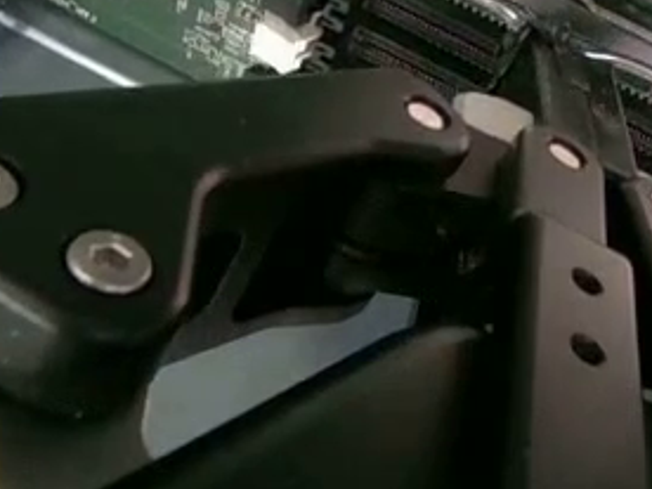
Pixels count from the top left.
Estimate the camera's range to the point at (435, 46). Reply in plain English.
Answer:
That's 162 mm.
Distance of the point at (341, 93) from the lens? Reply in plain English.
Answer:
About 110 mm.
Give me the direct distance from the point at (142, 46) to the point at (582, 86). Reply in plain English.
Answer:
Around 99 mm, point to point.
